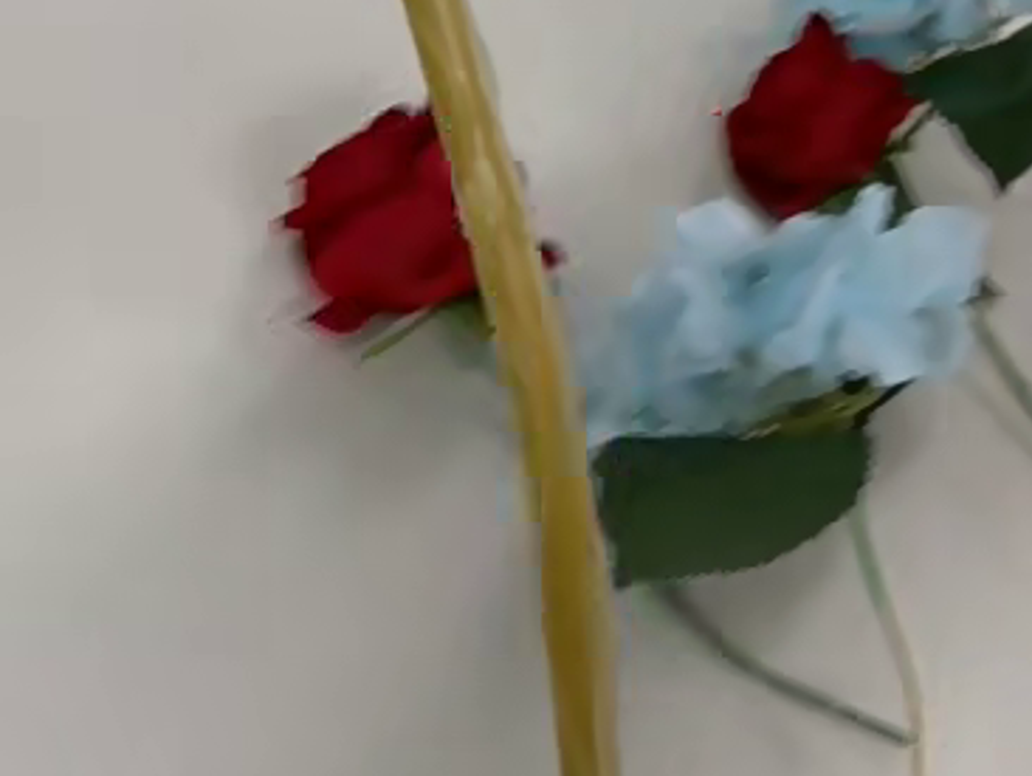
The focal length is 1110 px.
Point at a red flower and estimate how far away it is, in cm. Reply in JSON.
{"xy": [810, 122], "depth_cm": 45.4}
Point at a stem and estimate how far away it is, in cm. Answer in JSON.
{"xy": [875, 585], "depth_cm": 48.4}
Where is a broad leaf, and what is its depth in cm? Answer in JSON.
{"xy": [655, 512], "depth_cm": 34.4}
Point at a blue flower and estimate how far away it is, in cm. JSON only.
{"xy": [731, 317], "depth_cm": 37.3}
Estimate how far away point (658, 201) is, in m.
0.478
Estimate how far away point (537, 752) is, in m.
0.386
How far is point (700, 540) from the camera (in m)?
0.340
